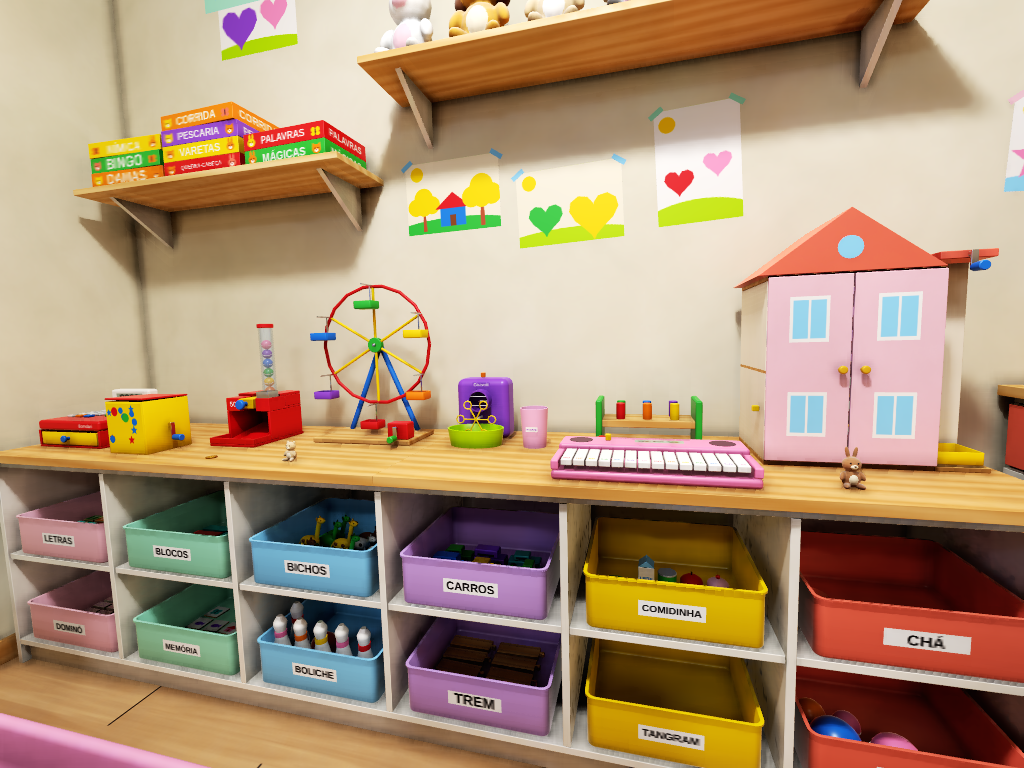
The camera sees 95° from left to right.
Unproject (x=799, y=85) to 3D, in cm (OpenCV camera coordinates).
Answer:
(70.8, -73.5, 115.2)

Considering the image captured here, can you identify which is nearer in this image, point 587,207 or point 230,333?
point 587,207

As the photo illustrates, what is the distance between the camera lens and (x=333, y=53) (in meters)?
1.46

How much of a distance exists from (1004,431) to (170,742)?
2.08m

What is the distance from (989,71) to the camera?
105.7 cm

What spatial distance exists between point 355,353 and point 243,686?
3.087ft

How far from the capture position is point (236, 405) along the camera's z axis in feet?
4.33

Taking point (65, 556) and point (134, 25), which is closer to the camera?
point (65, 556)

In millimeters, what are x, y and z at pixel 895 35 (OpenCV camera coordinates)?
(896, -815, 1094)

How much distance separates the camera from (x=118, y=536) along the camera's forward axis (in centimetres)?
123.4

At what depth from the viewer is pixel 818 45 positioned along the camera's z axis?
1.13 m

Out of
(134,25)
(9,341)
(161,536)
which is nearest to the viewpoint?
(161,536)

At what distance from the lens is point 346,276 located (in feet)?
5.00

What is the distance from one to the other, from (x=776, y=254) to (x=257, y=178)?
1.45 meters

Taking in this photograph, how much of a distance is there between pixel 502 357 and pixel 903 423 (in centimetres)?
94.9

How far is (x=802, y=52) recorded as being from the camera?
45.04 inches

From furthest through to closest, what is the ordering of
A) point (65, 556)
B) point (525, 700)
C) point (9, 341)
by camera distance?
point (9, 341) > point (65, 556) > point (525, 700)

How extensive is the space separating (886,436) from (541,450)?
705 mm

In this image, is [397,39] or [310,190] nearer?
[397,39]

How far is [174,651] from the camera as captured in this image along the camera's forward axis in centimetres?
120.8

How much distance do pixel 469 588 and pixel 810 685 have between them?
2.738 ft

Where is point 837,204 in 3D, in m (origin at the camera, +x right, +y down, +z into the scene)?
(0.804, -0.444, 1.157)

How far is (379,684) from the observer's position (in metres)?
1.08
